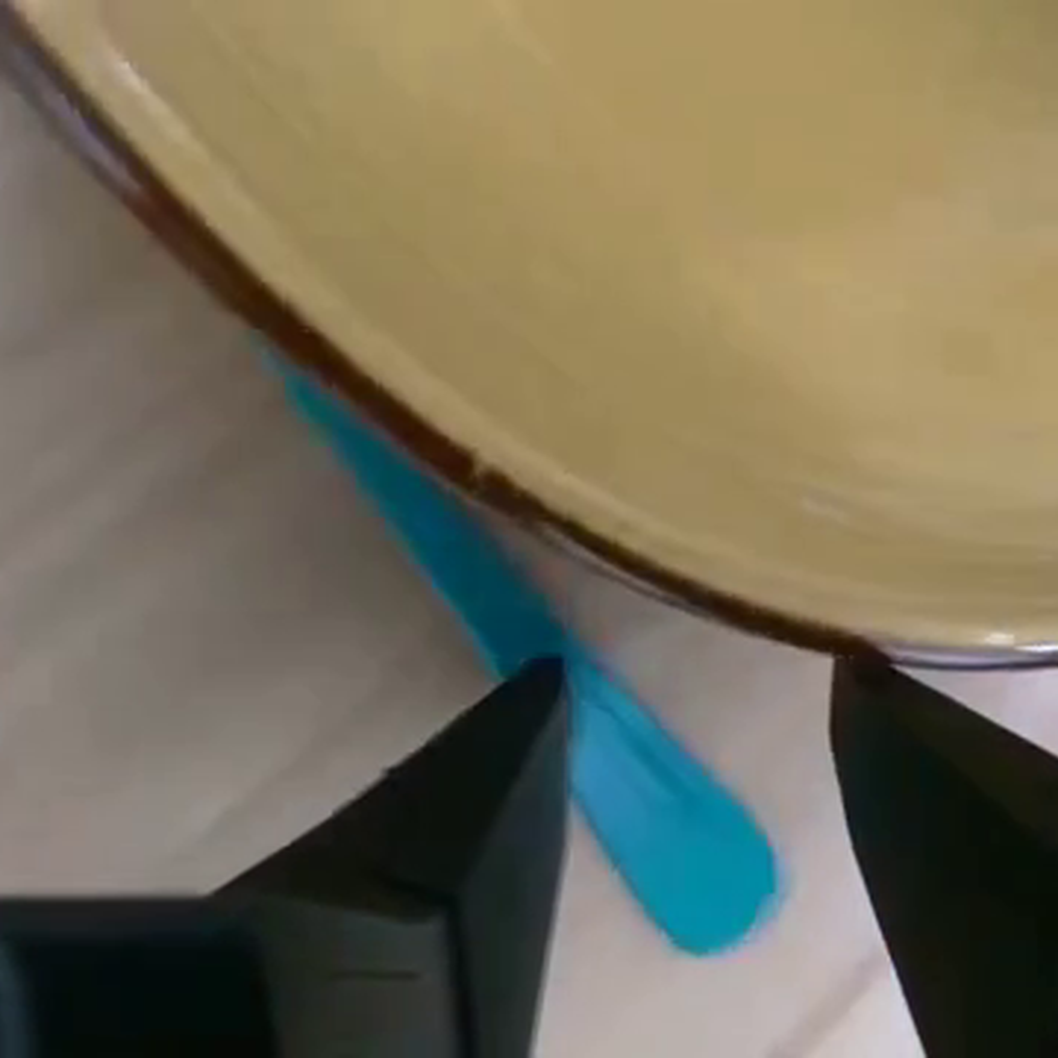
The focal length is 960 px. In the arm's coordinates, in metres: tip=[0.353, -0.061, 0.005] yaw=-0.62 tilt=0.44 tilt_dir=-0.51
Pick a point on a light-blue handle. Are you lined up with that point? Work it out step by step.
Light-blue handle: pixel (630, 780)
Going straight down, the gripper lands at: (685, 684)
Offset right in the picture ≈ -0.008 m
Offset up in the picture ≈ -0.012 m
Picture right, in the arm's axes = (cos(yaw), sin(yaw)) = (cos(-0.62), sin(-0.62)) = (0.814, -0.581)
Picture up, in the arm's axes = (-sin(yaw), cos(yaw)) = (0.581, 0.814)
Move = offset right · picture right + offset up · picture up = -0.008 · (0.814, -0.581) + (-0.012) · (0.581, 0.814) = (-0.013, -0.005) m
New position = tip + move = (0.353, -0.061) + (-0.013, -0.005) = (0.340, -0.066) m
Length of the move = √((-0.013)² + (-0.005)²) = 0.014 m
Lined up (within 0.02 m)? 0.014 < 0.02, so yes
